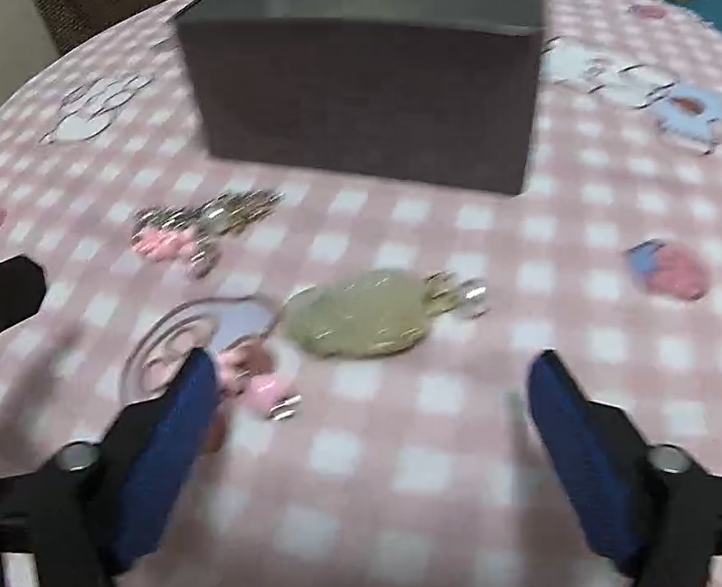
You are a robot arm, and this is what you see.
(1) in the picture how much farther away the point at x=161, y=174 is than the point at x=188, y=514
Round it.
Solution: 0.09 m.
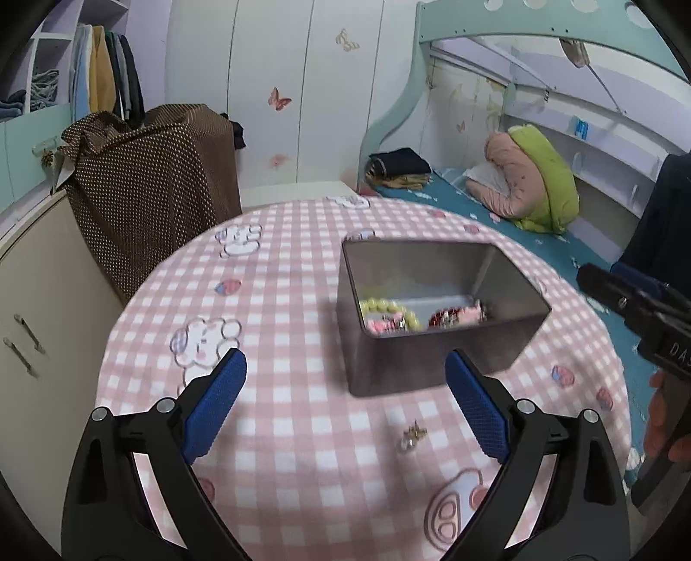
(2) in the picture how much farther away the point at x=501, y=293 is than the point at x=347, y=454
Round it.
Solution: 0.07 m.
